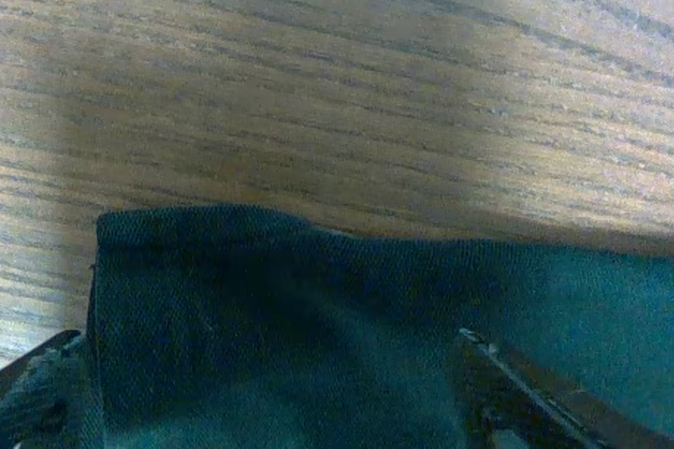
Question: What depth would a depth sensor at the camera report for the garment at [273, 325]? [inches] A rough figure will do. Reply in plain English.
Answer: From the lens, the garment at [273, 325] is about 5 in away.

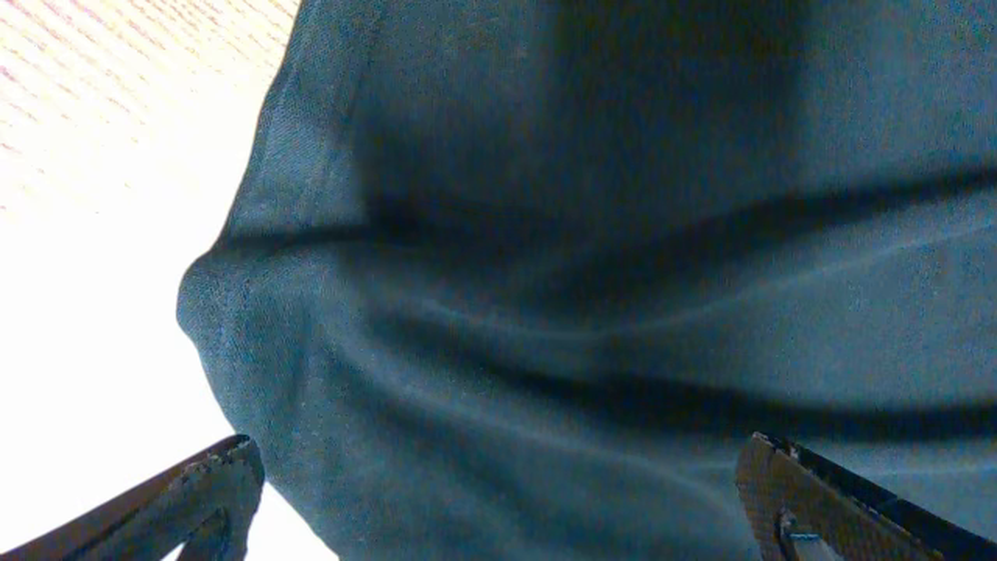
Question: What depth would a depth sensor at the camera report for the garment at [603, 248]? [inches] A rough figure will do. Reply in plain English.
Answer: From the lens, the garment at [603, 248] is about 7 in away.

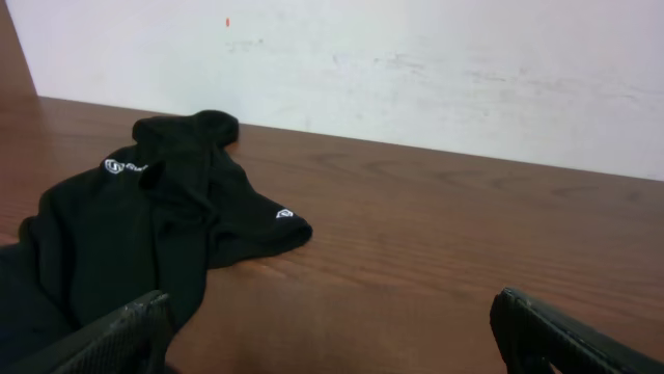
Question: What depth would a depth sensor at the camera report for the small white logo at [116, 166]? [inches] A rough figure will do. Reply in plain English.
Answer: From the lens, the small white logo at [116, 166] is about 15 in away.

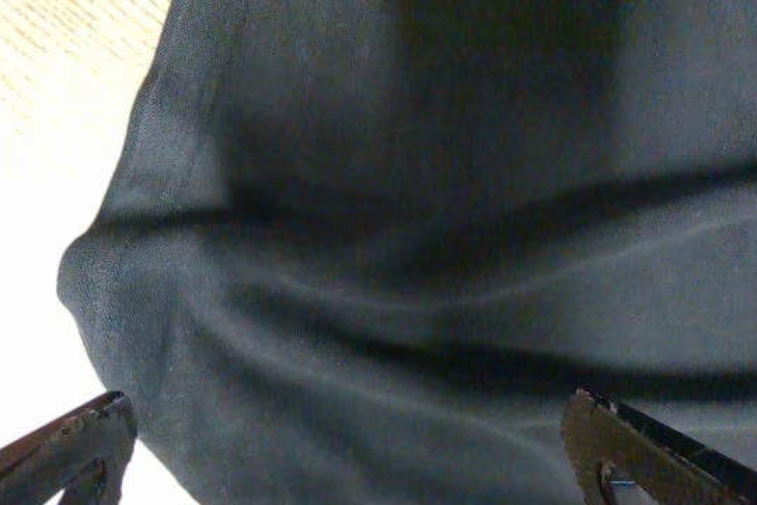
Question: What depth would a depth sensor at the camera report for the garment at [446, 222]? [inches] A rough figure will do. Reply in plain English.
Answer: From the lens, the garment at [446, 222] is about 7 in away.

